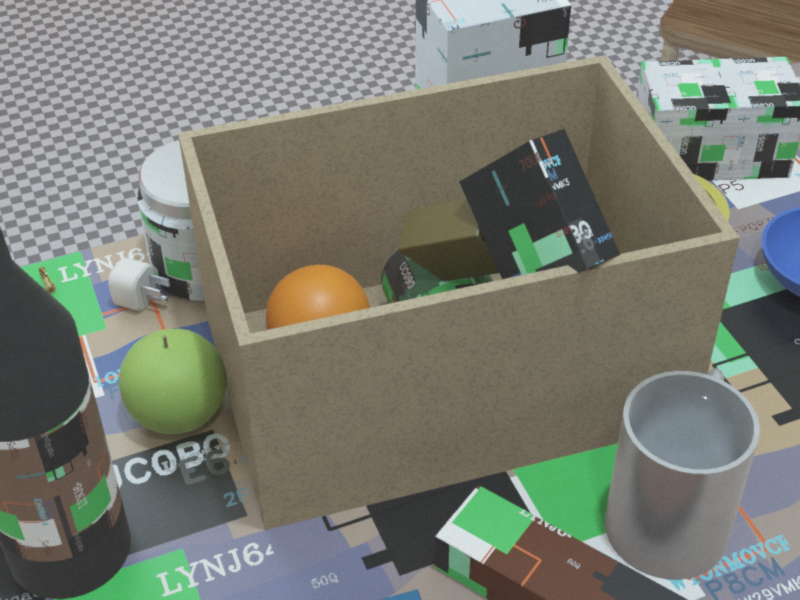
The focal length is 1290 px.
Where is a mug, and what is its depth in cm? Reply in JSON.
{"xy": [672, 500], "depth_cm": 73.7}
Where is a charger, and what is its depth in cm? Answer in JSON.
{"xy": [135, 284], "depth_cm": 93.9}
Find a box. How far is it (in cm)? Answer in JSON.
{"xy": [447, 241], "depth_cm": 81.1}
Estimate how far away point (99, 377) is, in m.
0.914
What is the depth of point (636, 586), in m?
0.746
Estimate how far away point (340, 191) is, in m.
0.901
